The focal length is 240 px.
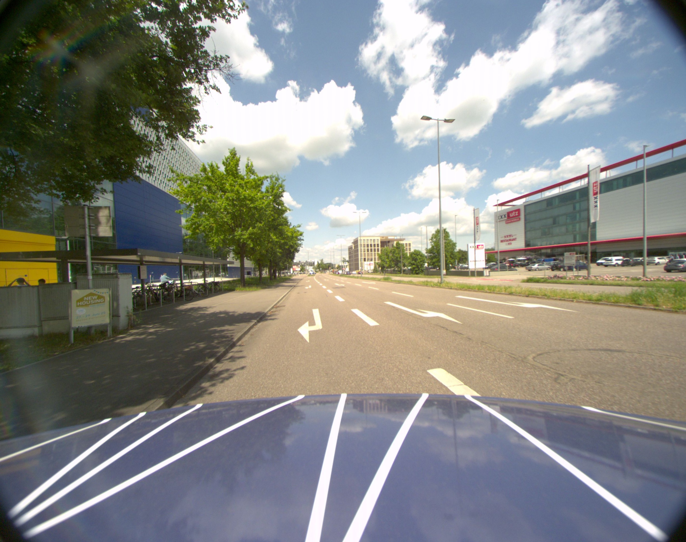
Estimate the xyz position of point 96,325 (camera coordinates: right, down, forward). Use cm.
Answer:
(-596, 124, 579)

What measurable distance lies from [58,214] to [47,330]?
3.16 m

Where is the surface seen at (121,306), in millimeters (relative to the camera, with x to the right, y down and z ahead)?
(-6296, 910, 6802)

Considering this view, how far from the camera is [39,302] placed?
20.8ft

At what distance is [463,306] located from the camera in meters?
9.18

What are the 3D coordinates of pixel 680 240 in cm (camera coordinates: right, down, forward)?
(7882, -772, 5641)

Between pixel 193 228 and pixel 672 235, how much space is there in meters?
93.9

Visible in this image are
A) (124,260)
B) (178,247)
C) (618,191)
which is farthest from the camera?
(618,191)

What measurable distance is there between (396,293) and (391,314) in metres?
6.93

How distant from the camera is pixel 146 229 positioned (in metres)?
35.1

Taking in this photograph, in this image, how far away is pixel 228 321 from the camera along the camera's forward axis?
849 centimetres

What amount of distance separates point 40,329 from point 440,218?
64.3 feet

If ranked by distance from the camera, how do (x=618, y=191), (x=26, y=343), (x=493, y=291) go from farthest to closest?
(x=618, y=191) → (x=493, y=291) → (x=26, y=343)

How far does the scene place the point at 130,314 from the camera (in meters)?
7.04

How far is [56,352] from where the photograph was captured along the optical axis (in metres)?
5.36

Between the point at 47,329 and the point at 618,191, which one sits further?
the point at 618,191

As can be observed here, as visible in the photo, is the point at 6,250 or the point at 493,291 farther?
the point at 6,250

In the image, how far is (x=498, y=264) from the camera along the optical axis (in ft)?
143

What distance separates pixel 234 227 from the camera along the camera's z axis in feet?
86.3

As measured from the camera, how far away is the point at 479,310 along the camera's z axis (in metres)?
8.43

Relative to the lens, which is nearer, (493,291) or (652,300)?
(652,300)

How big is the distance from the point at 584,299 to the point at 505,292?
3.07 metres

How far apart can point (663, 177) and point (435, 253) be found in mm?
61192
